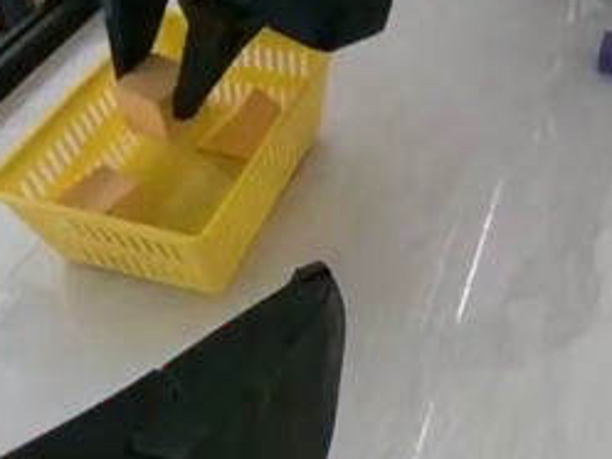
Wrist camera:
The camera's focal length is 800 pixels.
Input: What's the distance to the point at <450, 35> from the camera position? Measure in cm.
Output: 52.2
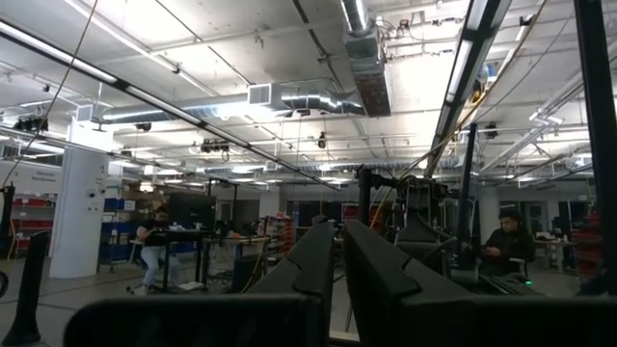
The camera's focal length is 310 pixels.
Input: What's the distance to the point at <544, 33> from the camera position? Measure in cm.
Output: 254.3
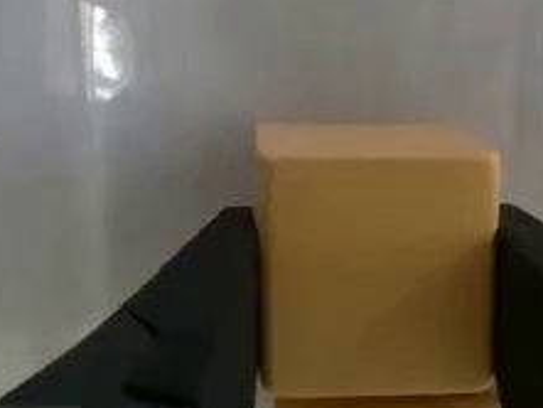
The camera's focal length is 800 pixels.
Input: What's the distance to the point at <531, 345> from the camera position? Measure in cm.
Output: 8.6
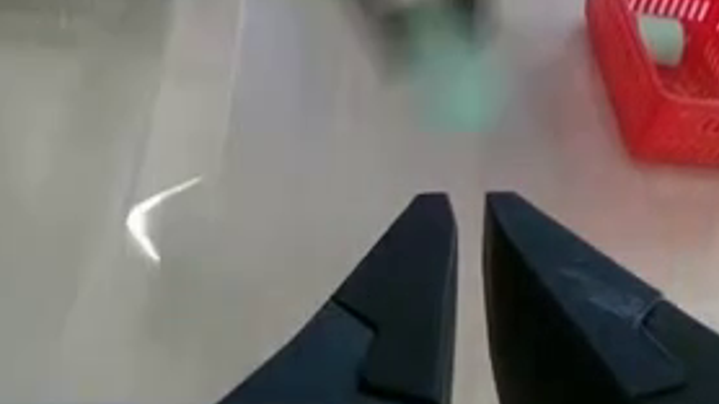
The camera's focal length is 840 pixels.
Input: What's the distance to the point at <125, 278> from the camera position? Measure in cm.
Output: 34.7
